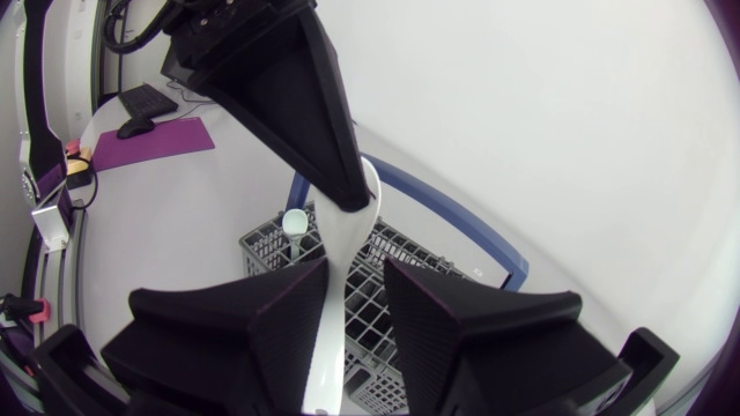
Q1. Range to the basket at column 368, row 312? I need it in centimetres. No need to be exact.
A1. Around 20cm.

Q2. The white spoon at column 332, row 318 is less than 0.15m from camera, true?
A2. Yes.

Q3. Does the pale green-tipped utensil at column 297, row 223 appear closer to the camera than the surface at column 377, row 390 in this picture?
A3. No.

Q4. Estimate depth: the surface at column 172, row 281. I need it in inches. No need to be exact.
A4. Around 11in.

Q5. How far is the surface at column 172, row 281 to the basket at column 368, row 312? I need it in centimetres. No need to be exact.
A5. Around 27cm.

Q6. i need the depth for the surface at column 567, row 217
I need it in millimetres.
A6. Around 518mm.

